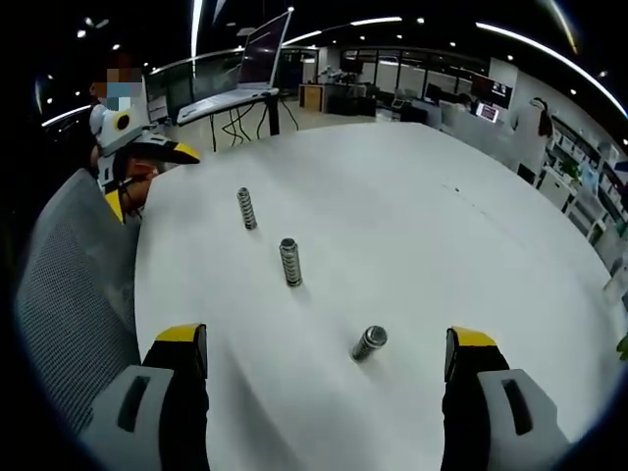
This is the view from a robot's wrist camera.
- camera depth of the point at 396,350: 6.3 inches
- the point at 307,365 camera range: 6.0 inches
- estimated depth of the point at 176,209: 12.0 inches
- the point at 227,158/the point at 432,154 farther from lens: the point at 432,154
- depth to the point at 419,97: 161.5 inches
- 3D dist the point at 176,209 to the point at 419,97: 236.7 inches
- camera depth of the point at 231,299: 7.6 inches
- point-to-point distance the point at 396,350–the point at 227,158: 20.6 inches
